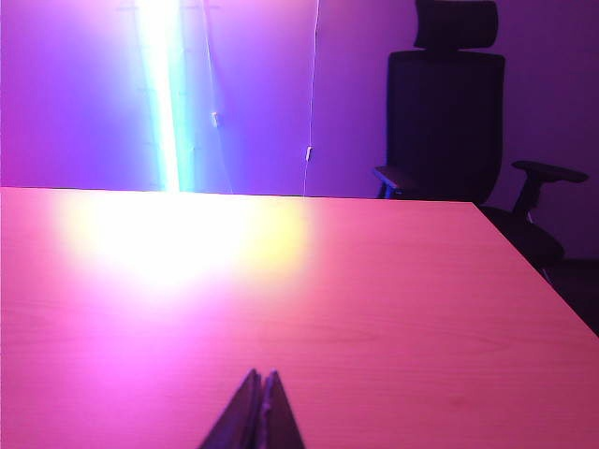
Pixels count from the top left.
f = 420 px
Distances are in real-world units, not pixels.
Point (404, 408) and point (226, 36) are 173.4 centimeters apart.
Given point (406, 243) and point (3, 359), the farther one from the lens is point (406, 243).
When point (427, 107) and point (514, 116) are compared by camera distance, the farther is point (514, 116).
The estimated distance from point (514, 116) to point (3, 359) is 198.1 centimeters.
In terms of distance to the camera, between point (404, 408) and point (226, 36) the larger belongs to point (226, 36).
Seen from the camera, point (343, 393) lies at a depth of 32.9 centimeters.
The 3D distance between point (406, 243) and point (427, 107) comes to 104.2 centimeters.
